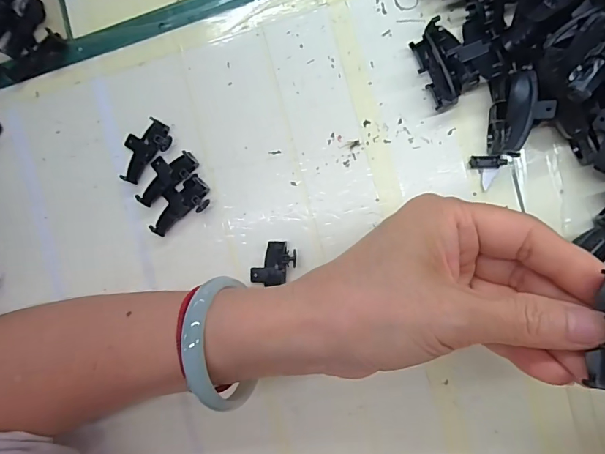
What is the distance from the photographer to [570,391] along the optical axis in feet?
0.734

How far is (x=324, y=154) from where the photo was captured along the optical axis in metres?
0.245

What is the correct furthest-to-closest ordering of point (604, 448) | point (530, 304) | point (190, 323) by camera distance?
1. point (604, 448)
2. point (190, 323)
3. point (530, 304)

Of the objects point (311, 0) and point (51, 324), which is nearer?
point (51, 324)

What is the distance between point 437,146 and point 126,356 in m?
0.191

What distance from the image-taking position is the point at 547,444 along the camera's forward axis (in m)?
0.224

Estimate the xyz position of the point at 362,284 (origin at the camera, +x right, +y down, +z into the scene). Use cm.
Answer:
(2.3, 2.2, 15.9)

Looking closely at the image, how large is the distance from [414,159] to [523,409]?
0.484ft

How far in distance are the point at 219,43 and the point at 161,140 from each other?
0.069 metres

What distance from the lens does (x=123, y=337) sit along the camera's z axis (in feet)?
0.626

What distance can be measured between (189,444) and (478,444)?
166 millimetres

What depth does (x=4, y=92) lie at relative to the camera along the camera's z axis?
280 millimetres

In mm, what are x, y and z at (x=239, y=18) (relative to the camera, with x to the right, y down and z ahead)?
(-38, -125, 252)

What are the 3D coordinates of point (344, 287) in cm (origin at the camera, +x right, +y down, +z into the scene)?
(1.6, 2.3, 16.0)

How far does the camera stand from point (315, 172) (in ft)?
0.805

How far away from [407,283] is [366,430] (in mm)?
126

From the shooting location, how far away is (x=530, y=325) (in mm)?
152

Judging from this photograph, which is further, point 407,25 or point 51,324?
point 407,25

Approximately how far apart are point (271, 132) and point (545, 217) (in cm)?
15.9

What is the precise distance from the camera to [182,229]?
10.19 inches

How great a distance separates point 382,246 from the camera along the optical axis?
0.167 m

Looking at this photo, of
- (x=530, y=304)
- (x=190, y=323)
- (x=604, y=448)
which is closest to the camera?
(x=530, y=304)

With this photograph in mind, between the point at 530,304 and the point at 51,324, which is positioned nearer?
the point at 530,304
